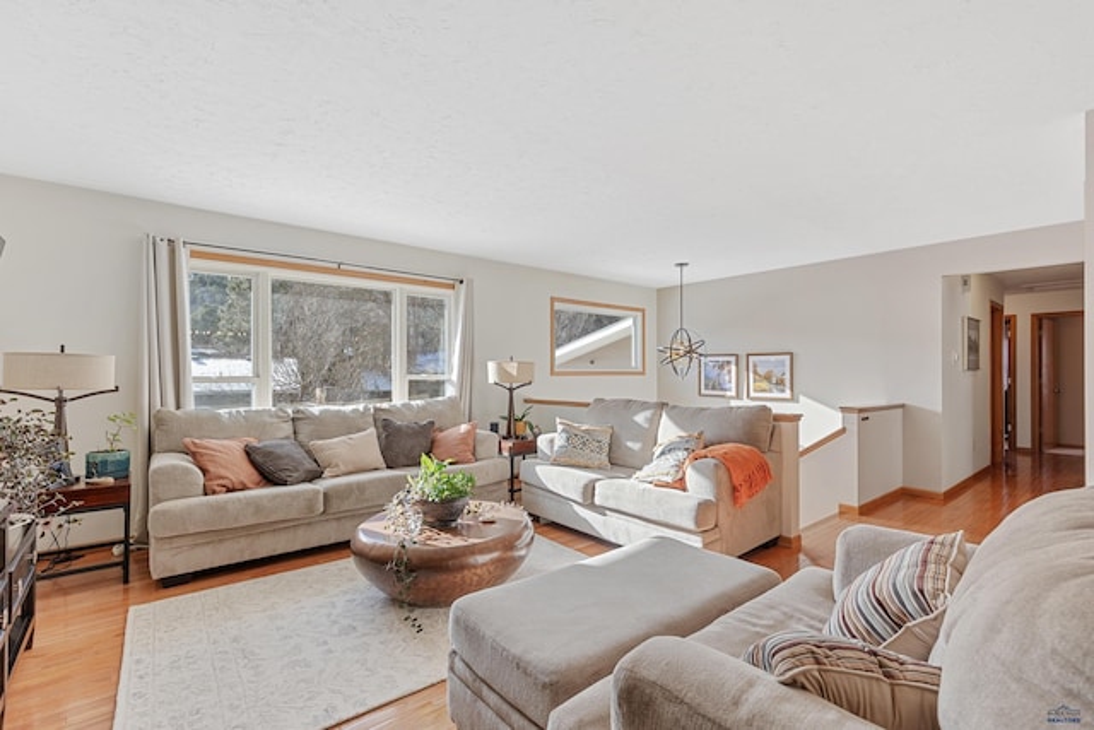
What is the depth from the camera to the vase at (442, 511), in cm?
283.6
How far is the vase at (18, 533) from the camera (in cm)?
210.5
